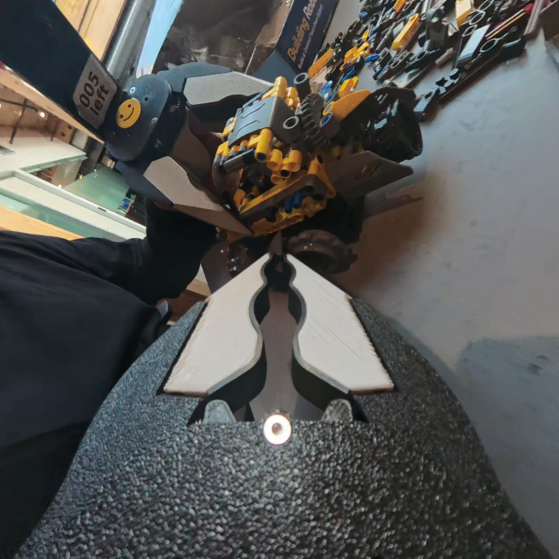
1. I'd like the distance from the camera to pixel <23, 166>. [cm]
About 391.0 centimetres.
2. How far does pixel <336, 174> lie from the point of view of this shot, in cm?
It's 13.0 centimetres away.
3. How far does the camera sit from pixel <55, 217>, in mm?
The camera is 3482 millimetres from pixel <55, 217>.
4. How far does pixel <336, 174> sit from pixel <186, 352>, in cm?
Just about 11.6 centimetres.
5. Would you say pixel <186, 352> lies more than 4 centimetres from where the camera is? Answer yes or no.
Yes.
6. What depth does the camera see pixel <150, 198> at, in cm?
Its depth is about 18.0 centimetres.
